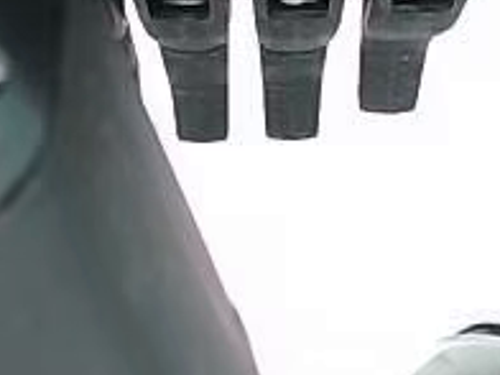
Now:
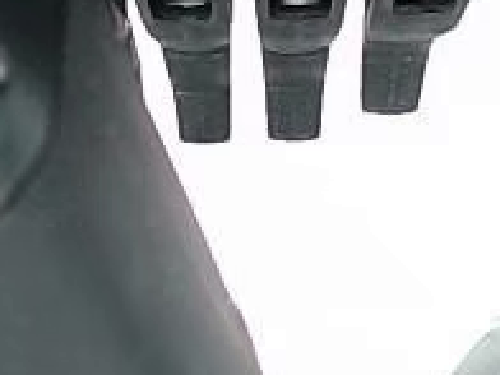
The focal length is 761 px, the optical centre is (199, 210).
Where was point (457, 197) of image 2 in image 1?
[403, 207]
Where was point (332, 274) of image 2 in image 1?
[262, 272]
